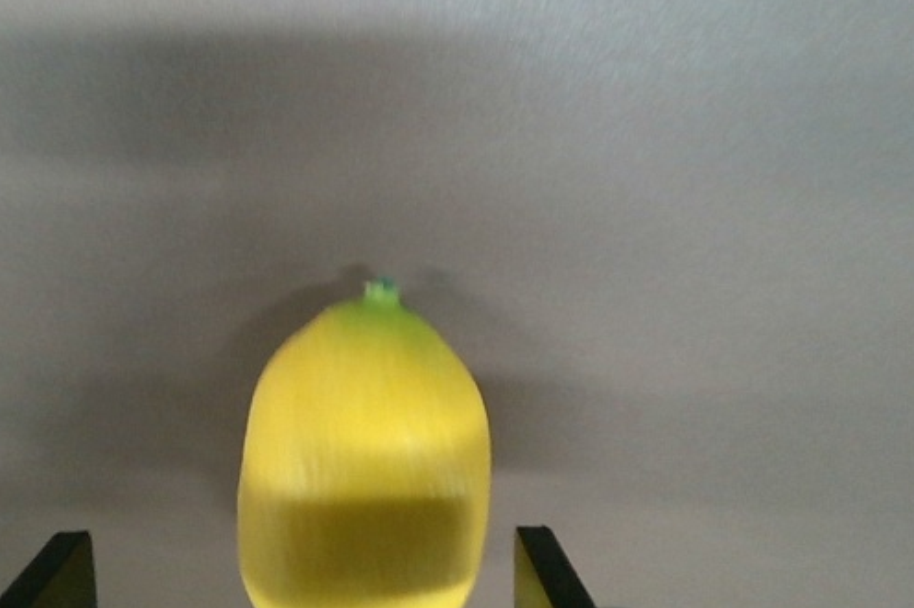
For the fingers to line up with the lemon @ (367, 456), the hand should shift 14 mm to the right.
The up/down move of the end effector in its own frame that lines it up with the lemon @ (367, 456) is 26 mm up.
